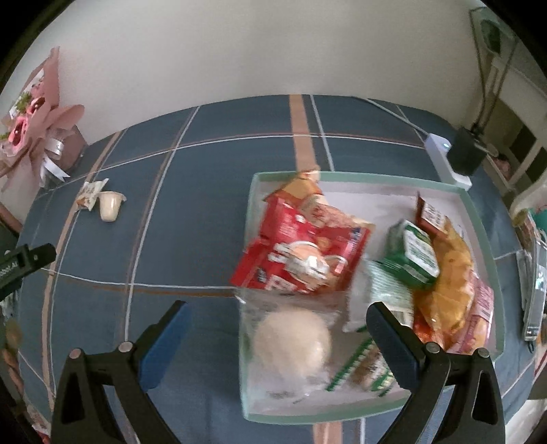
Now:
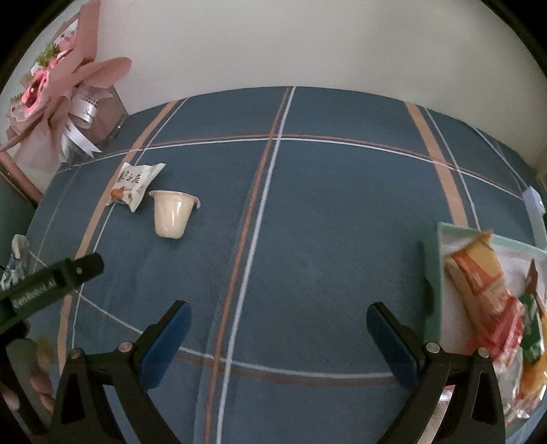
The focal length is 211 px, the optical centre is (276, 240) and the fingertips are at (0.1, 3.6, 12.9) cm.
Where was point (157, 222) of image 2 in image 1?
[101, 213]
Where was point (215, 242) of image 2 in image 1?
[131, 218]
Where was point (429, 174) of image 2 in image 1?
[285, 145]
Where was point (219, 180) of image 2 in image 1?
[138, 183]
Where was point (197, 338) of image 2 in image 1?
[116, 275]
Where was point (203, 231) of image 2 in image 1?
[126, 214]
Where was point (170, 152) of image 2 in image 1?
[113, 170]
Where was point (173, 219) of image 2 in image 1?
[109, 209]
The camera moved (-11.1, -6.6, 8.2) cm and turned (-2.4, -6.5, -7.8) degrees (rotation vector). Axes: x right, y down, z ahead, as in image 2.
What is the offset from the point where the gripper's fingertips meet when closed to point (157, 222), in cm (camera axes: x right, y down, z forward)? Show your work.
Same point in image 1: (101, 213)
Lens distortion: too large to triangulate
Estimated depth ≈ 16.0 cm
Right of the camera ≈ -10.3 cm
Down from the camera ≈ -1.6 cm
From the fingertips = (right, down, depth) − fingertips = (-10.3, -1.6, 16.0) − (0.1, 3.6, 12.9) = (-10.4, -5.2, 3.1) cm
Is that point where the fingertips would close? no
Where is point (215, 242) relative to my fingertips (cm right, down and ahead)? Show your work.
Same point in image 1: (131, 218)
Lens distortion: too large to triangulate
Estimated depth ≈ 17.2 cm
Right of the camera = (x − centre x) × depth / focal length = (215 − 276) × 17.2 / 211 = -5.0 cm
Down from the camera = (y − centre y) × depth / focal length = (242 − 240) × 17.2 / 211 = 0.2 cm
From the fingertips = (right, down, depth) − fingertips = (-5.0, 0.2, 17.2) − (0.1, 3.6, 12.9) = (-5.1, -3.4, 4.3) cm
Is that point where the fingertips would close? no
